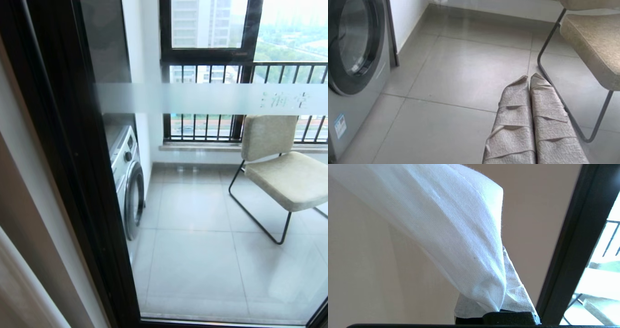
[request] Not the pixel distance, the real one: how far is the point at (368, 7) from the point at (557, 25)?
[reply] roughly 0.90 m
[request] How far is the point at (368, 7) from me, looking through this camera?
[reply] roughly 1.33 m
[request] Determine whether the point at (557, 25) or the point at (438, 148) is closer to the camera.
[reply] the point at (438, 148)
[request] Tell me the distance from the viewpoint to the point at (581, 20).
[reply] roughly 1.49 m
[request] How much is the distance from the point at (565, 35) to the point at (452, 57)?
[reply] roughly 0.63 m
[request] What's the depth of the point at (565, 35) in this frame?
[reply] roughly 1.51 m
